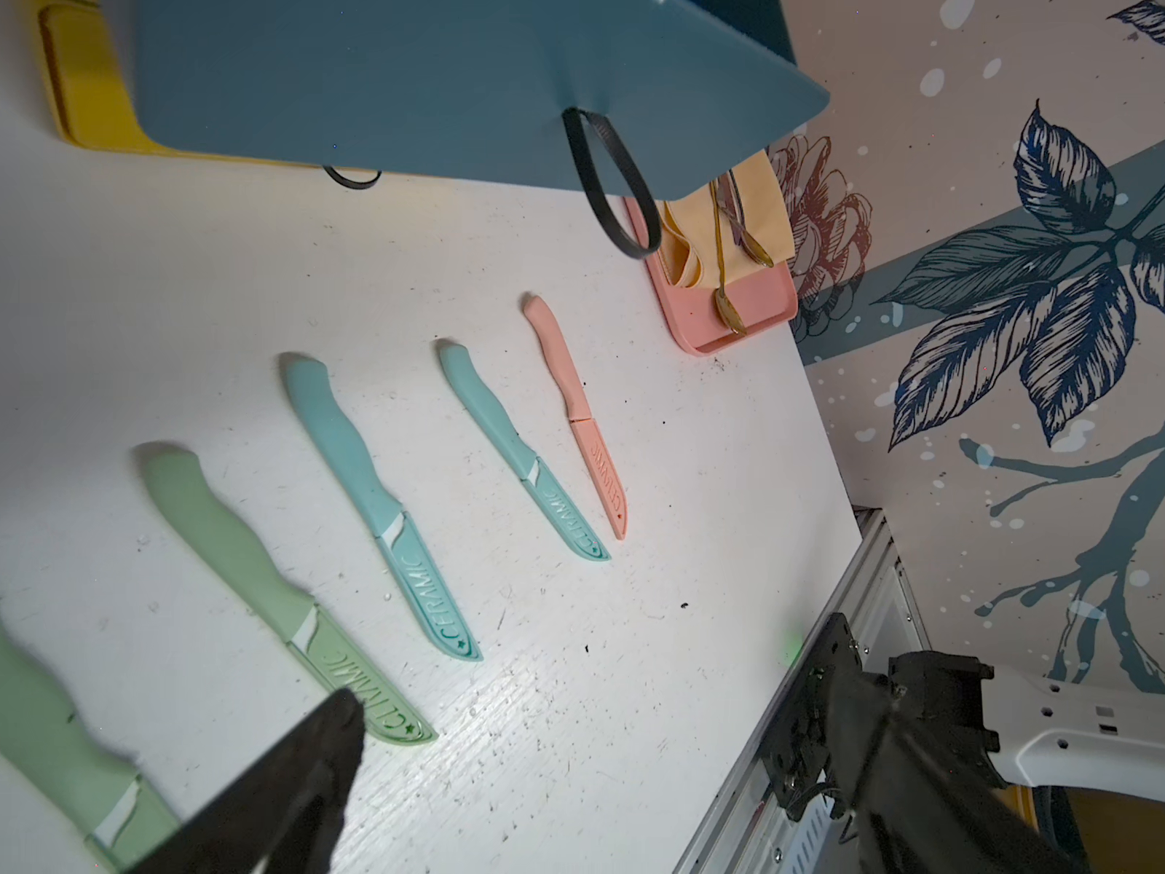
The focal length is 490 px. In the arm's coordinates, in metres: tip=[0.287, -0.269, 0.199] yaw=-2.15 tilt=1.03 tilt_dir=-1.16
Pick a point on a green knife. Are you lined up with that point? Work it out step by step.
Green knife: at (202, 520)
Where the gripper would land if lowered straight down: (331, 648)
Error right in the image ≈ -0.058 m
Error up in the image ≈ 0.048 m
Image right, in the arm's axes = (cos(yaw), sin(yaw)) = (cos(-2.15), sin(-2.15)) = (-0.547, -0.837)
Image up, in the arm's axes = (-sin(yaw), cos(yaw)) = (0.837, -0.547)
Move = error right * image right + error up * image up = -0.058 * (-0.547, -0.837) + 0.048 * (0.837, -0.547) = (0.072, 0.022) m
Goal = tip + move = (0.287, -0.269) + (0.072, 0.022) = (0.359, -0.247) m
Length of the move = sqrt(0.072^2 + 0.022^2) = 0.075 m
Lined up (within 0.02 m)? 0.075 >= 0.02, so no
